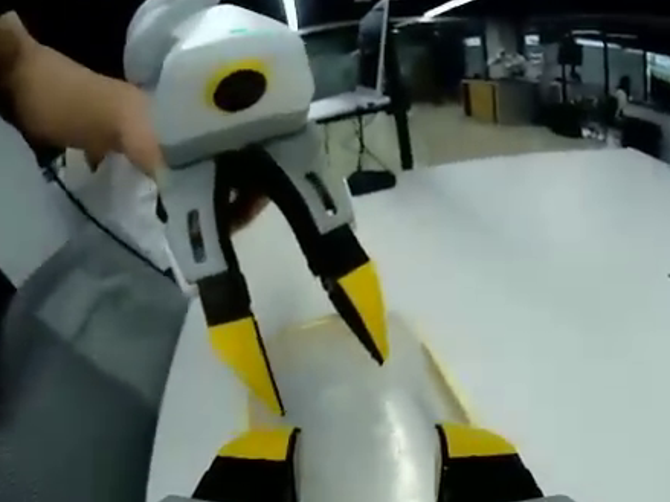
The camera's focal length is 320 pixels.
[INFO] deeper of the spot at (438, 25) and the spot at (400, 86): the spot at (438, 25)
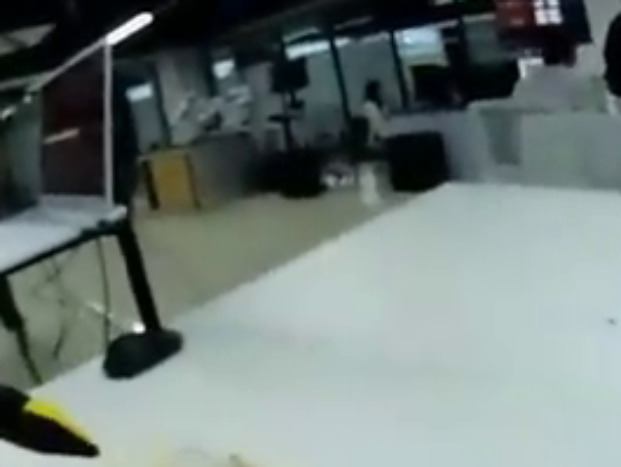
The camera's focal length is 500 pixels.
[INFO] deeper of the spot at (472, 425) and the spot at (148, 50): the spot at (148, 50)
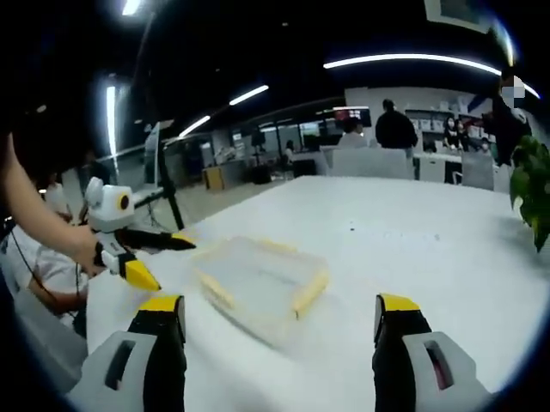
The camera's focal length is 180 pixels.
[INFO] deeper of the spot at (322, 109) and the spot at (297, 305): the spot at (322, 109)
